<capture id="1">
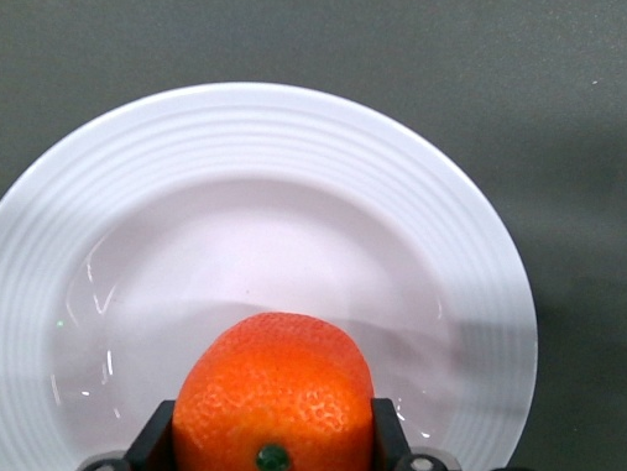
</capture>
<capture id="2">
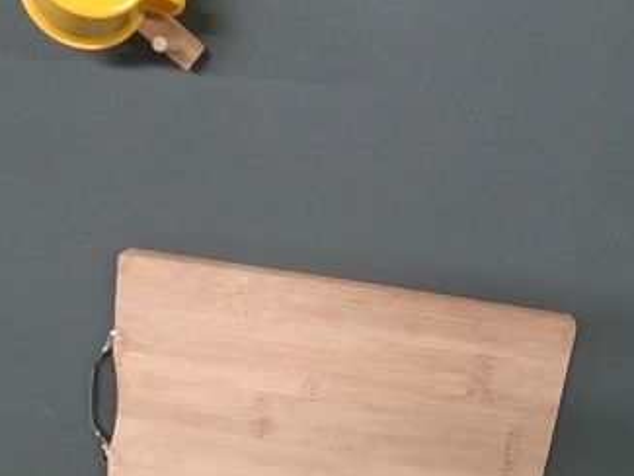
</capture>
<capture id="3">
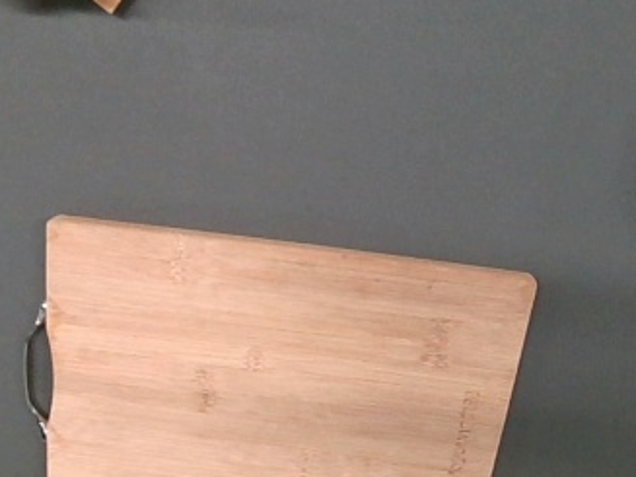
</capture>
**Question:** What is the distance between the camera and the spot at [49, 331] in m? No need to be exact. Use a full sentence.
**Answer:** From where the picture was taken, the spot at [49, 331] is about 0.52 metres away.

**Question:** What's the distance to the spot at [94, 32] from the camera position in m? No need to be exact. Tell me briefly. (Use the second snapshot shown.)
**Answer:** The scene depth at the spot at [94, 32] is 0.46 metres.

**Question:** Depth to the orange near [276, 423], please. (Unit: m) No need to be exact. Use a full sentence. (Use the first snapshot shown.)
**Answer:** The camera sees the orange near [276, 423] at a depth of 0.12 metres.

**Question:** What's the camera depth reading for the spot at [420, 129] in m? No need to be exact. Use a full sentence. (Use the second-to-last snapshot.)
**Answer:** From the lens, the spot at [420, 129] is about 0.52 metres away.

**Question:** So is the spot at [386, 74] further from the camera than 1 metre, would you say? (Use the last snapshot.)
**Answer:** Nope.

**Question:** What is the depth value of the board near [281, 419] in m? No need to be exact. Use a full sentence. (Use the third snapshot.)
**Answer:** The distance between the lens and the board near [281, 419] is 0.53 metres.

